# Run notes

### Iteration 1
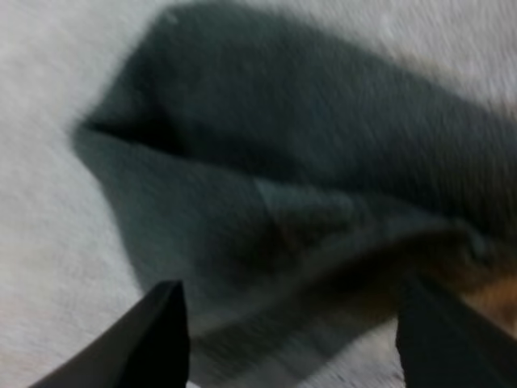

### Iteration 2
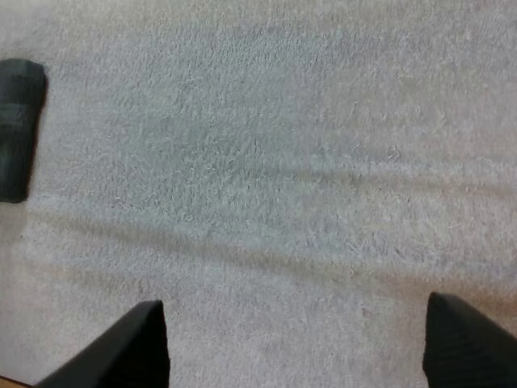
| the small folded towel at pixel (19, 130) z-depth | 52.0 centimetres |
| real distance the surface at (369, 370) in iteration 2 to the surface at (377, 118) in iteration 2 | 19.1 centimetres |
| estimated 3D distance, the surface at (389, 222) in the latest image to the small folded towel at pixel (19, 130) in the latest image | 39.2 centimetres |
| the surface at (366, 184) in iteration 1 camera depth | 15.1 centimetres |
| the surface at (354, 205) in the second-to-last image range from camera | 15.2 centimetres |
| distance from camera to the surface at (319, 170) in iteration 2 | 39.9 centimetres |
